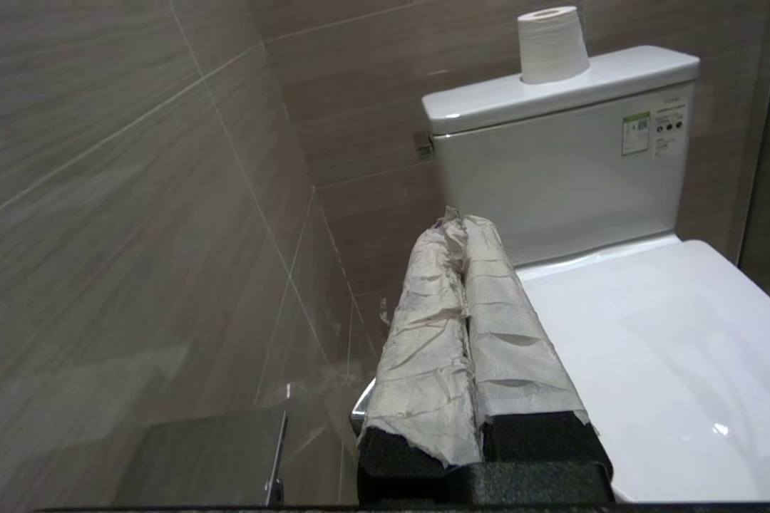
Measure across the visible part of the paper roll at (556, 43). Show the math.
True size: about 10.0 cm
Opposite edges: (520, 50), (582, 39)
Size in pixels = sqrt((582 - 520)^2 + (50 - 39)^2) = 63 px
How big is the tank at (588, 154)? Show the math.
True size: about 41.3 cm
Opposite edges: (442, 188), (688, 132)
Size in pixels = sqrt((688 - 442)^2 + (188 - 132)^2) = 252 px
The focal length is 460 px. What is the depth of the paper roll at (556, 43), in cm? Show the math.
Depth = focal length * true size / size in pixels = 460 * 10.0 / 63 = 73.0 cm
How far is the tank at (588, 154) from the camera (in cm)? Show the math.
Depth = focal length * true size / size in pixels = 460 * 41.3 / 252 = 75.4 cm
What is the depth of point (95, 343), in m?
0.31
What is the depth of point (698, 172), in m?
1.05
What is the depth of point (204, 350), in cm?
43.7
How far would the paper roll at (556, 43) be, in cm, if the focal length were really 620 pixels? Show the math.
Depth = focal length * true size / size in pixels = 620 * 10.0 / 63 = 98.4 cm
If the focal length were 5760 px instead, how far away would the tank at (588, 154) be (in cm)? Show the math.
Depth = focal length * true size / size in pixels = 5760 * 41.3 / 252 = 944.0 cm
